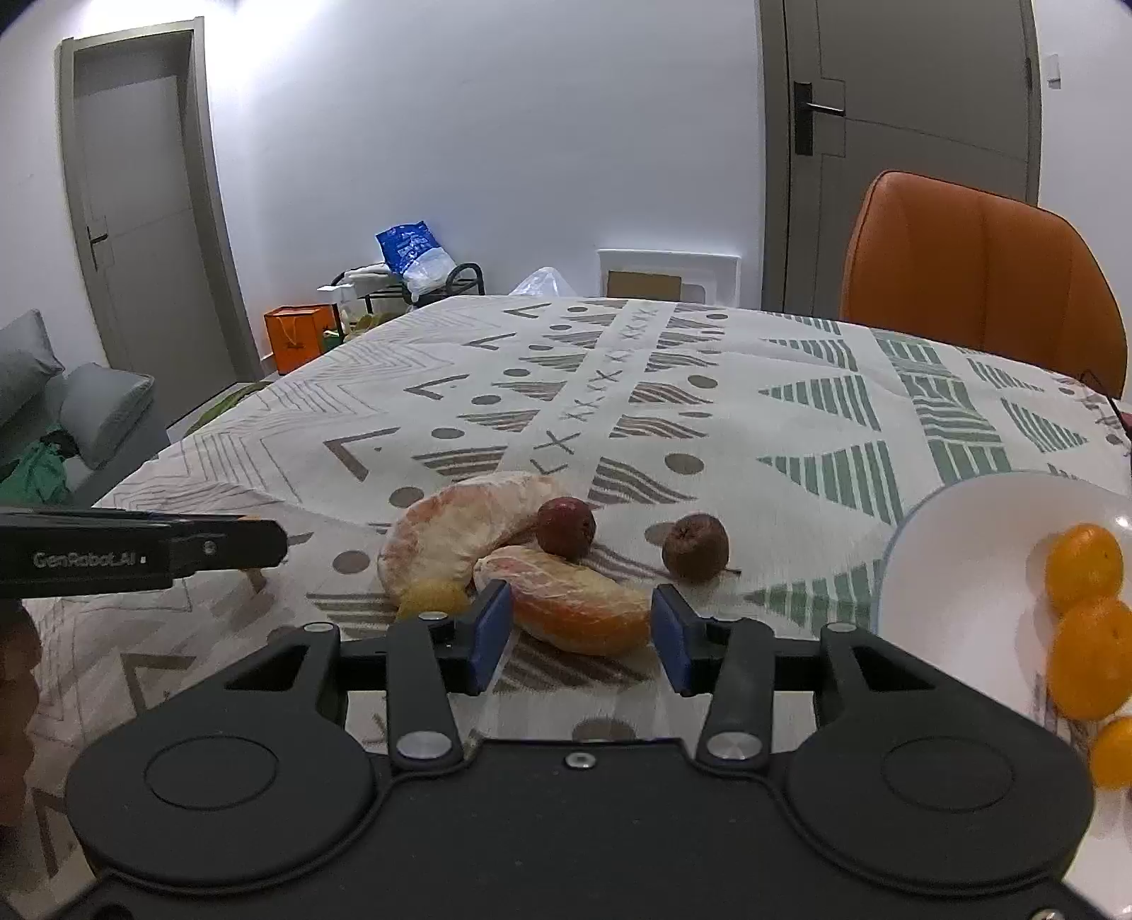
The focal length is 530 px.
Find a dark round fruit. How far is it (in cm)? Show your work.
Position in the image: (697, 548)
Endpoints: (661, 547), (729, 547)
Size in pixels = 729 − 661 = 68 px
True size ≈ 2.5 cm
Distance from the camera = focal length × true size ÷ size in pixels = 530 × 2.5 ÷ 68 = 19.5 cm
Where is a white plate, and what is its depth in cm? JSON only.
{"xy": [961, 599], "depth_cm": 14.9}
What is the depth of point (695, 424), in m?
0.277
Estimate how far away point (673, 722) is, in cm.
14.4
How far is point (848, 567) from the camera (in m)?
0.186
